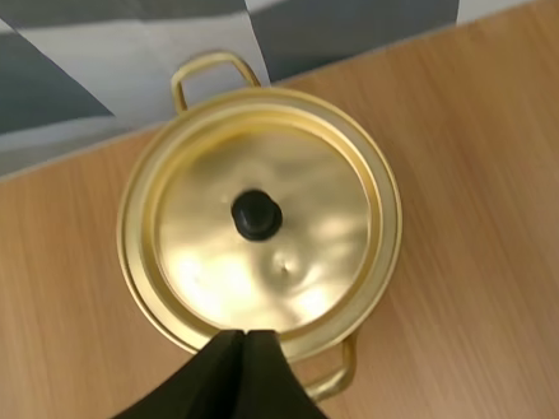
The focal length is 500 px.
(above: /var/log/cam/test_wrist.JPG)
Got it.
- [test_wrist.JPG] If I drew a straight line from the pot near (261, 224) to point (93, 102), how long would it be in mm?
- 247 mm
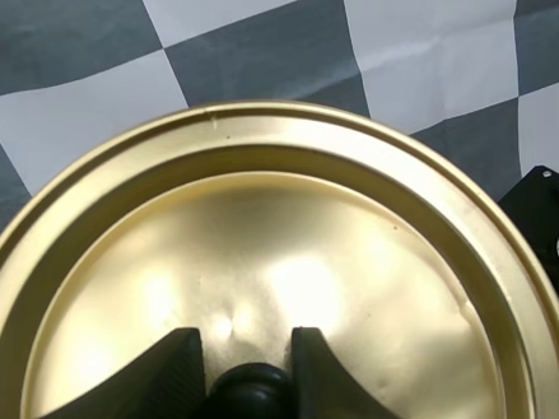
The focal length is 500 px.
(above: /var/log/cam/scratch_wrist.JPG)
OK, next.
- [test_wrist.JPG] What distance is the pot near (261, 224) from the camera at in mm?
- 278 mm
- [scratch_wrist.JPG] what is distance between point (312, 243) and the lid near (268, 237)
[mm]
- 14 mm
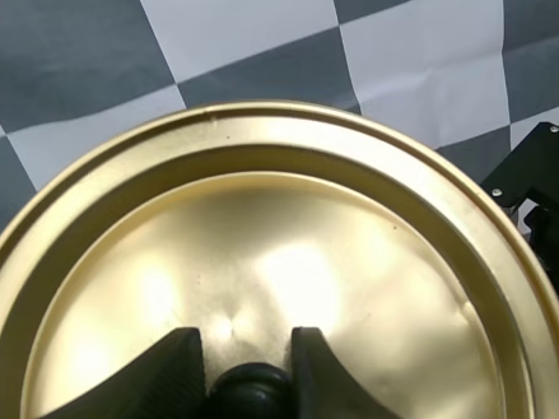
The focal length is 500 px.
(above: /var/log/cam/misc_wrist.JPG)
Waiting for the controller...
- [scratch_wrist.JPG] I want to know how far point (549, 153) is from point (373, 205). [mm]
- 479 mm
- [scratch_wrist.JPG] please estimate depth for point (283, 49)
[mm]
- 446 mm
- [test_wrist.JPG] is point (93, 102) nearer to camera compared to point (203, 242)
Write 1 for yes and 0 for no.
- 0
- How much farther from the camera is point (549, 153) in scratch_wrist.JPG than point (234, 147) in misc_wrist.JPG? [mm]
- 388 mm
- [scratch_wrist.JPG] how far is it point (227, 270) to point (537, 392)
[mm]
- 96 mm
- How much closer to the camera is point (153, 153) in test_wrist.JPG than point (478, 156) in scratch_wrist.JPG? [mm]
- 215 mm
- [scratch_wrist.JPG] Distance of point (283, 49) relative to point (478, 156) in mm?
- 247 mm
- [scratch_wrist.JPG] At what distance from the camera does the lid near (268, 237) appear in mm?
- 156 mm
